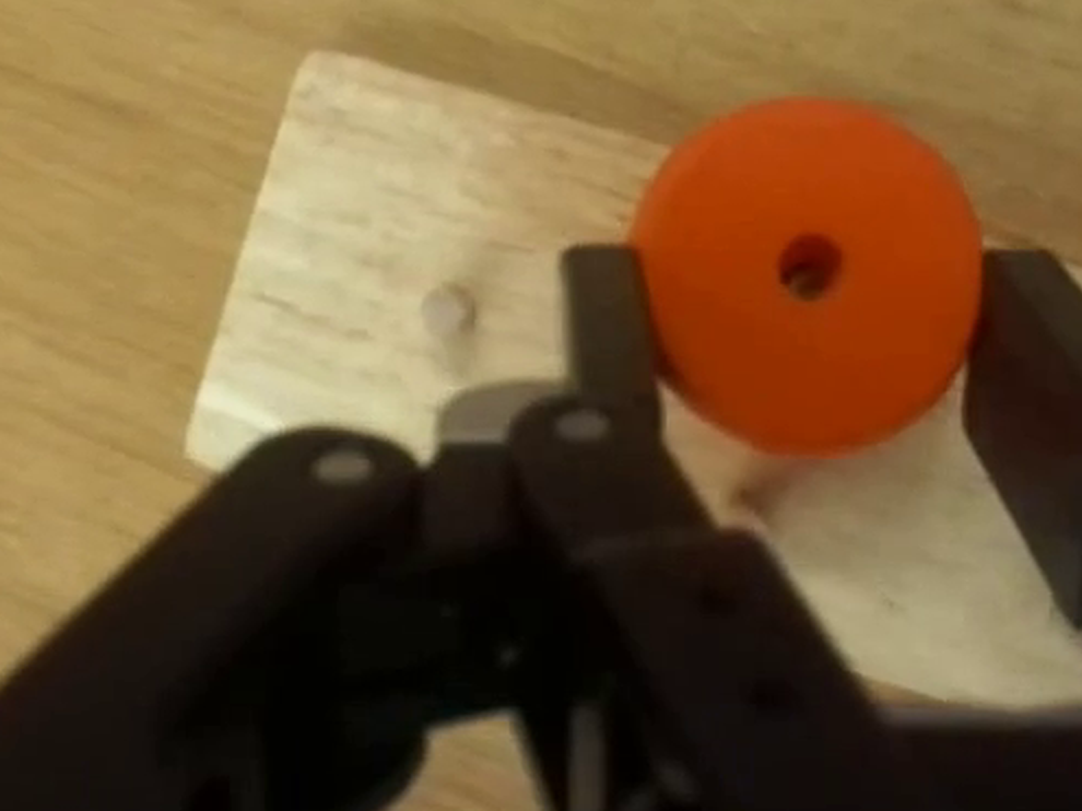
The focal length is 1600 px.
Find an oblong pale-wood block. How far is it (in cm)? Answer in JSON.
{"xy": [436, 186], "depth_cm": 20.3}
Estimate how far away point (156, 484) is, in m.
0.207
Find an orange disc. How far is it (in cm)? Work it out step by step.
Location: (805, 241)
Endpoints: (771, 100), (858, 446)
Span in pixels = √((858 - 771)² + (446 - 100)²) = 357 px
Actual span ≈ 3.6 cm
Depth = focal length × actual span / span in pixels = 1600 × 3.6 / 357 = 16.1 cm
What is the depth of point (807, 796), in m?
0.079
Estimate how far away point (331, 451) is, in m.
0.118
